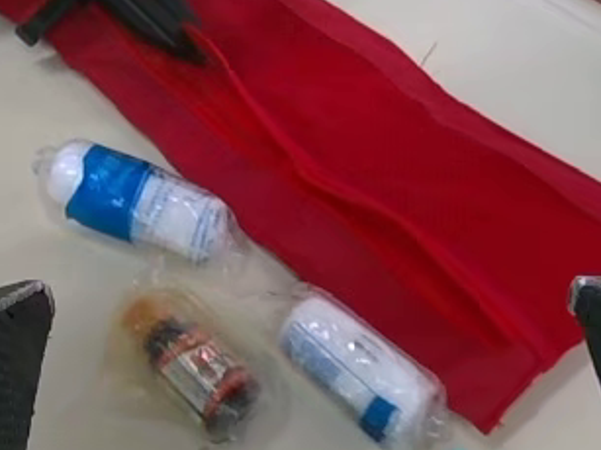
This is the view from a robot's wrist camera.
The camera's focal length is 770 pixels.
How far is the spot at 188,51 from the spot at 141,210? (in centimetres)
around 12.9 centimeters
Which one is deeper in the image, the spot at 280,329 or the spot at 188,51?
the spot at 188,51
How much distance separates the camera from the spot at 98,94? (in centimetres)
around 41.5 centimeters
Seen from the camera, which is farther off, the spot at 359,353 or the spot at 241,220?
the spot at 241,220
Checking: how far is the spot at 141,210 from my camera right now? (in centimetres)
around 33.5 centimeters
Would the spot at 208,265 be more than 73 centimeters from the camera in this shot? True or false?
false
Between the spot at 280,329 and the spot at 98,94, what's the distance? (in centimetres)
around 18.3 centimeters
